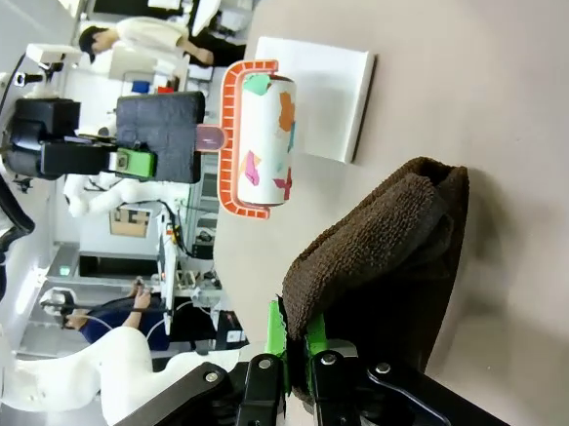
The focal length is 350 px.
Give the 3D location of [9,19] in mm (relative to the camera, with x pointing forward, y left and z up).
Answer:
(2217, 2540, 1794)

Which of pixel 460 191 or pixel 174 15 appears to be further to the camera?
pixel 174 15

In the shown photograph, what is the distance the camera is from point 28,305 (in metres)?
3.618

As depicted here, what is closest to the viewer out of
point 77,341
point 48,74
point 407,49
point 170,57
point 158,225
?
point 407,49

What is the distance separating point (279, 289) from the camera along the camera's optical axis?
1.520ft

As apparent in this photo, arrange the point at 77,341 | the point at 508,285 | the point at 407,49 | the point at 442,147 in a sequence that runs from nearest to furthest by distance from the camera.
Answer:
the point at 508,285 < the point at 442,147 < the point at 407,49 < the point at 77,341

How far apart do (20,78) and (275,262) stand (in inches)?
15.52

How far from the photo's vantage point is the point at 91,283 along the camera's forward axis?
4456 millimetres

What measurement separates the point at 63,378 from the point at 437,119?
2.352ft

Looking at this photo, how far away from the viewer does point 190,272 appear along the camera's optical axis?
7.583 ft

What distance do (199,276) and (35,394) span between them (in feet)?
6.036

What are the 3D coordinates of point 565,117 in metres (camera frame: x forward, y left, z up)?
(0.144, -0.151, 0.052)

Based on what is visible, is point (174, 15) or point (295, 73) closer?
point (295, 73)

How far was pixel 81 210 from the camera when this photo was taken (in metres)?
1.739

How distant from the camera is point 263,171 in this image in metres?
0.288

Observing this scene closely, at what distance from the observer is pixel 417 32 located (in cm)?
25.4

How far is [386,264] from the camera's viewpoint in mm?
121

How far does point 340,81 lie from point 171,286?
2053mm

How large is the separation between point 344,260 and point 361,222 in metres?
0.015

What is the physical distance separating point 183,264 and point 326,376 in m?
2.307

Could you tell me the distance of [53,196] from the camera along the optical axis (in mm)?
4591

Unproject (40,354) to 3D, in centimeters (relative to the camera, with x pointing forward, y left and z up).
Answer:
(306.5, 269.0, -155.5)
